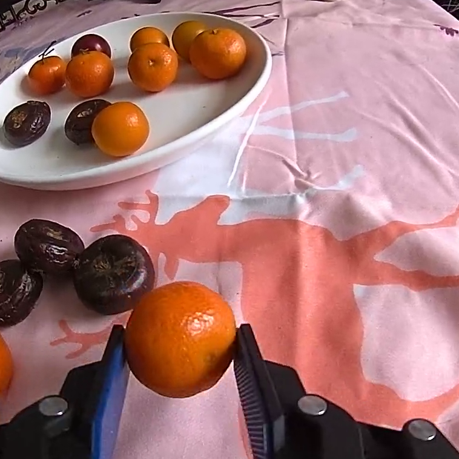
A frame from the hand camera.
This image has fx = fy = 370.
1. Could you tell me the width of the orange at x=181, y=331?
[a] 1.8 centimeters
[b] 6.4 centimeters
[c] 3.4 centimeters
[c] 3.4 centimeters
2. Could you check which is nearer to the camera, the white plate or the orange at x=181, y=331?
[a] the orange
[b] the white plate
[a] the orange
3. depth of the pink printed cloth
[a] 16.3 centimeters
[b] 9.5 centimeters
[a] 16.3 centimeters
